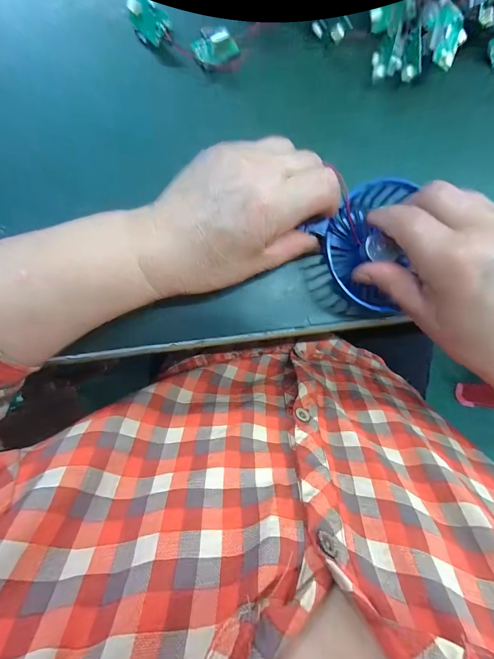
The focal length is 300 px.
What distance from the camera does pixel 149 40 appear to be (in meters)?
0.22

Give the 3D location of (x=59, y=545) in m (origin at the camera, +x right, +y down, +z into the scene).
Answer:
(-0.093, 0.107, 0.149)

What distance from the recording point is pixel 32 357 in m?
0.18

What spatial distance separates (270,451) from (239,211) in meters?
0.16

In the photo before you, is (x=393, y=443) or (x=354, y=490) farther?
(x=393, y=443)

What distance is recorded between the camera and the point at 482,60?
239mm

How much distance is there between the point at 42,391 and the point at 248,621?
55.6cm

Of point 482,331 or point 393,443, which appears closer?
point 482,331

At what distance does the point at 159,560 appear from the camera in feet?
0.47

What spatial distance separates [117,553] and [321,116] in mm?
334

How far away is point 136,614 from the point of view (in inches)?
5.01

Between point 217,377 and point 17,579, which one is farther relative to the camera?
point 217,377

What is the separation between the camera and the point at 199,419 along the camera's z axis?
9.28 inches

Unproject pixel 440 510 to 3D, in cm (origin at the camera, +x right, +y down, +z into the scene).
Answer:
(12.2, 11.4, 18.8)

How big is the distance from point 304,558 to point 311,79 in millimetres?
323

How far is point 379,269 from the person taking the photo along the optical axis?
0.654ft

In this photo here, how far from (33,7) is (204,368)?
304 mm

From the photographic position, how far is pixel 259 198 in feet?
0.51

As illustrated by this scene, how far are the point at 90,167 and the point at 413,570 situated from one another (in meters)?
0.40

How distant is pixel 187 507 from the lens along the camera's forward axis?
6.78 inches

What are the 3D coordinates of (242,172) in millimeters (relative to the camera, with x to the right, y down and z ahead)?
(-2, -83, 158)

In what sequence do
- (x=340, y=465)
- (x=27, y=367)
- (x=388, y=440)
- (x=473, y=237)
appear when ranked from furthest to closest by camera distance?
(x=388, y=440), (x=340, y=465), (x=27, y=367), (x=473, y=237)

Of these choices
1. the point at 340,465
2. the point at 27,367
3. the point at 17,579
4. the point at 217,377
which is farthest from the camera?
the point at 217,377
